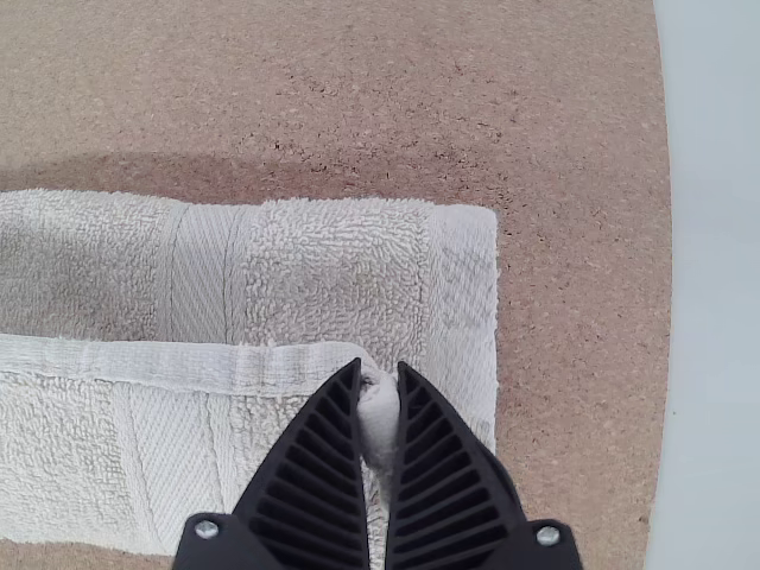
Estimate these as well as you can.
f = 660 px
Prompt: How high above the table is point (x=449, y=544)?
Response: 8 centimetres.

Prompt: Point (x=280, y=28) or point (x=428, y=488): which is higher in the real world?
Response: Point (x=428, y=488).

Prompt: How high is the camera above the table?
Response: 18 centimetres.

